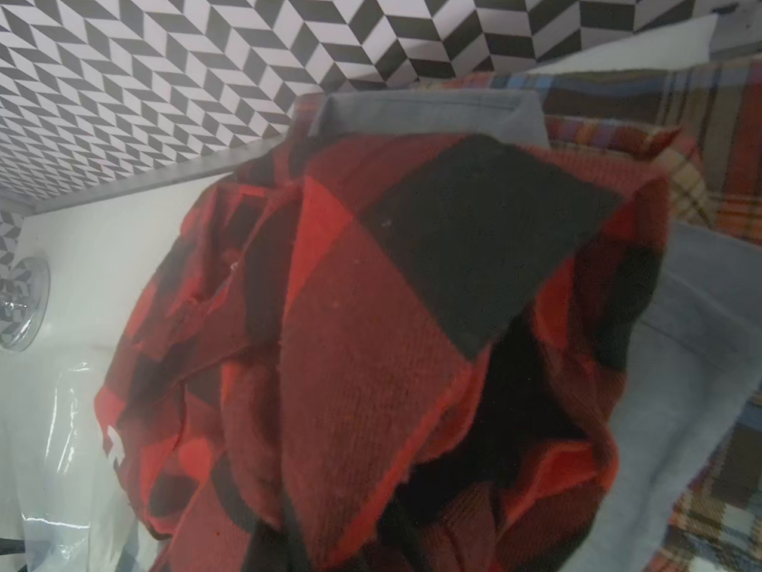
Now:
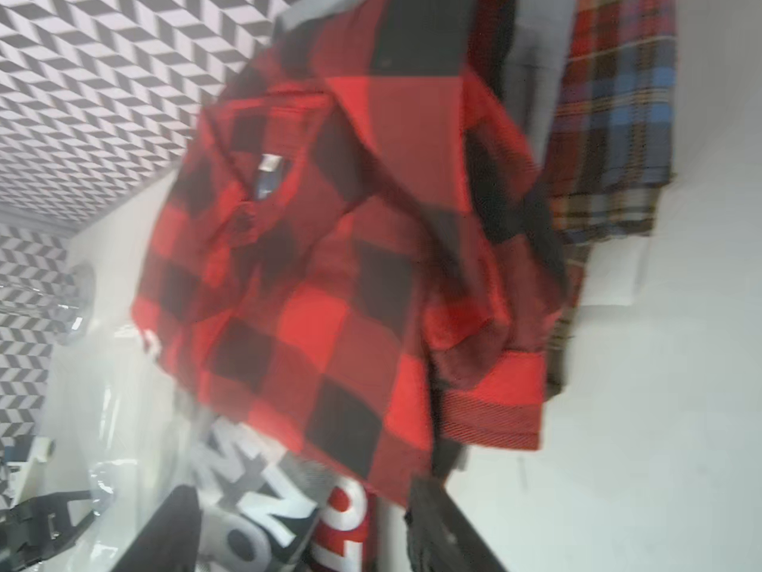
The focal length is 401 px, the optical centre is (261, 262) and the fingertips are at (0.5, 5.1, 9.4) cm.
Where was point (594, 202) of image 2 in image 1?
[732, 515]
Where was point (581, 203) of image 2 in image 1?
[713, 509]
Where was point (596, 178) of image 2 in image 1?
[740, 493]
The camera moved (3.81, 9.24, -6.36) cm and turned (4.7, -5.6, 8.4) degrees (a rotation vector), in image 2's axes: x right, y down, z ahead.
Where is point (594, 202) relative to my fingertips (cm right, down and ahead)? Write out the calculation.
Same point in image 1: (732, 515)
Lens distortion: small
Corrected for the turn = (732, 515) rotated by (-4.7, 5.6, -8.4) degrees = (914, 514)
Parallax in x = 914 - 594 = 320 px
Pixels from centre = 914 - 261 = 653 px
Depth = (focal length * move right - pixels from centre * move ahead) / parallax = (401 * 3.81 - 653 * (-6.36)) / 320 = (1527.81 - (-4153.08)) / 320 = 5680.89 / 320 = 17.8 cm
Right of the camera ≈ 14.8 cm
Down from the camera ≈ -2.5 cm
From the fingertips = (right, down, depth) - fingertips = (14.8, -2.5, 17.8) - (0.5, 5.1, 9.4) = (14.3, -7.6, 8.4) cm
If I closed now, would that point be between the fingertips? no
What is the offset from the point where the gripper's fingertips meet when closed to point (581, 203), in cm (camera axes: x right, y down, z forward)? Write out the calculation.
Same point in image 1: (713, 509)
Lens distortion: small
Corrected for the turn = (713, 509) rotated by (-4.7, 5.6, -8.4) degrees = (886, 508)
Parallax in x = 886 - 581 = 305 px
Pixels from centre = 886 - 261 = 625 px
Depth = (focal length * move right - pixels from centre * move ahead) / parallax = (401 * 3.81 - 625 * (-6.36)) / 305 = (1527.81 - (-3975)) / 305 = 5502.81 / 305 = 18.0 cm
Right of the camera ≈ 14.3 cm
Down from the camera ≈ -2.5 cm
From the fingertips = (right, down, depth) - fingertips = (14.3, -2.5, 18.0) - (0.5, 5.1, 9.4) = (13.8, -7.6, 8.6) cm
If I closed now, would that point be between the fingertips? no
